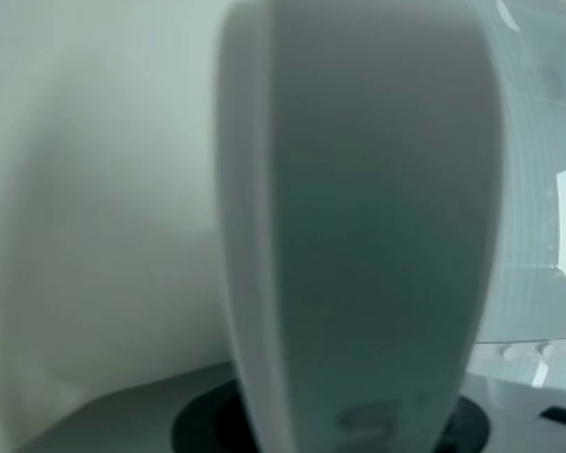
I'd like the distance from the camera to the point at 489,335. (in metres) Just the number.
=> 0.229
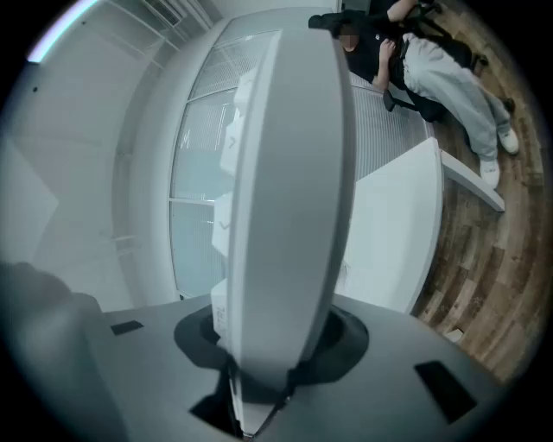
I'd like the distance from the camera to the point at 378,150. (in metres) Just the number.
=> 0.862
